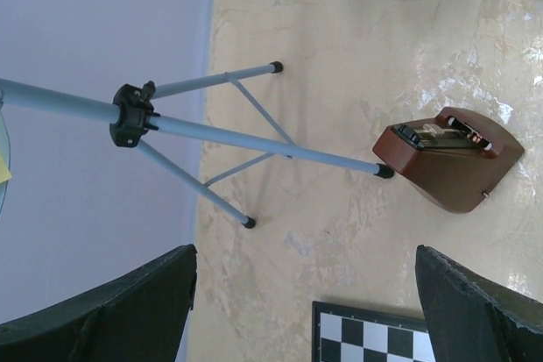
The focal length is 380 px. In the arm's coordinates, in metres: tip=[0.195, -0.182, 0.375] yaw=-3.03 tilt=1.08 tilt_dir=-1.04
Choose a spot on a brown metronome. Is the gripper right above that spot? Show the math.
Brown metronome: at (454, 152)
Going straight down, the gripper lands at: (499, 237)
Gap right in the picture ≈ -0.006 m
Gap up in the picture ≈ 0.077 m
Picture right, in the arm's axes = (cos(yaw), sin(yaw)) = (cos(-3.03), sin(-3.03)) = (-0.994, -0.111)
Picture up, in the arm's axes = (-sin(yaw), cos(yaw)) = (0.111, -0.994)
Move = gap right · picture right + gap up · picture up = -0.006 · (-0.994, -0.111) + 0.077 · (0.111, -0.994) = (0.015, -0.076) m
Goal = tip + move = (0.195, -0.182) + (0.015, -0.076) = (0.210, -0.258) m
Length of the move = √(0.015² + (-0.076)²) = 0.077 m
Lined up (within 0.02 m)? 0.077 ≥ 0.02, so no
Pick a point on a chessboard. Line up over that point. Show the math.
Chessboard: at (371, 354)
Going straight down, the gripper lands at: (499, 237)
Gap right in the picture ≈ -0.160 m
Gap up in the picture ≈ -0.159 m
Picture right, in the arm's axes = (cos(yaw), sin(yaw)) = (cos(-3.03), sin(-3.03)) = (-0.994, -0.111)
Picture up, in the arm's axes = (-sin(yaw), cos(yaw)) = (0.111, -0.994)
Move = gap right · picture right + gap up · picture up = -0.160 · (-0.994, -0.111) + (-0.159) · (0.111, -0.994) = (0.141, 0.176) m
Goal = tip + move = (0.195, -0.182) + (0.141, 0.176) = (0.336, -0.006) m
Length of the move = √(0.141² + 0.176²) = 0.226 m
Lined up before moving (within 0.02 m)? 0.226 ≥ 0.02, so no
